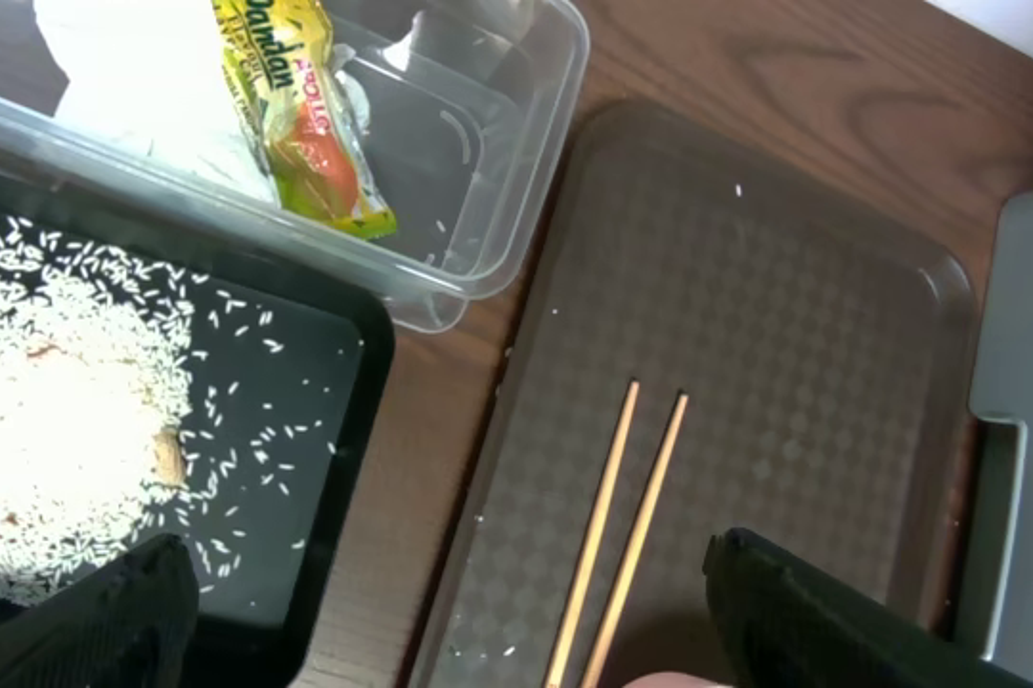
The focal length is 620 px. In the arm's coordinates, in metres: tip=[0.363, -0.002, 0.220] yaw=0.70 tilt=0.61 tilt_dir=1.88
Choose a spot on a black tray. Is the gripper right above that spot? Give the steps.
Black tray: at (347, 459)
Where the gripper would land: (327, 454)
Gap right in the picture ≈ 0.009 m
Gap up in the picture ≈ -0.003 m
Picture right, in the arm's axes = (cos(yaw), sin(yaw)) = (cos(0.70), sin(0.70)) = (0.765, 0.644)
Picture up, in the arm's axes = (-sin(yaw), cos(yaw)) = (-0.644, 0.765)
Move = gap right · picture right + gap up · picture up = 0.009 · (0.765, 0.644) + (-0.003) · (-0.644, 0.765) = (0.009, 0.004) m
Goal = tip + move = (0.363, -0.002) + (0.009, 0.004) = (0.372, 0.002) m
Distance to move = √(0.009² + 0.004²) = 0.010 m
Lined up (within 0.02 m)? 0.010 < 0.02, so yes
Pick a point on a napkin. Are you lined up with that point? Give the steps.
Napkin: at (134, 77)
Where the gripper would land: (327, 454)
Gap right in the picture ≈ -0.092 m
Gap up in the picture ≈ 0.166 m
Picture right, in the arm's axes = (cos(yaw), sin(yaw)) = (cos(0.70), sin(0.70)) = (0.765, 0.644)
Picture up, in the arm's axes = (-sin(yaw), cos(yaw)) = (-0.644, 0.765)
Move = gap right · picture right + gap up · picture up = -0.092 · (0.765, 0.644) + 0.166 · (-0.644, 0.765) = (-0.177, 0.068) m
Goal = tip + move = (0.363, -0.002) + (-0.177, 0.068) = (0.186, 0.066) m
Distance to move = √((-0.177)² + 0.068²) = 0.190 m
Lined up (within 0.02 m)? 0.190 ≥ 0.02, so no
